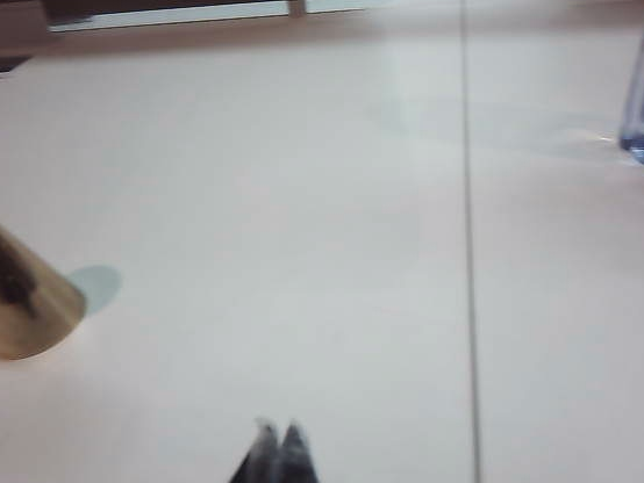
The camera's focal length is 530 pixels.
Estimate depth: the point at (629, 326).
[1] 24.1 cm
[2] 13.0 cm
1
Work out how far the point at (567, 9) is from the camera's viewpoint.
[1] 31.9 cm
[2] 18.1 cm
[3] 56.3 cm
3
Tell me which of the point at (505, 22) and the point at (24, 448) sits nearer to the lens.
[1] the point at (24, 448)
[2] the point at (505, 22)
1
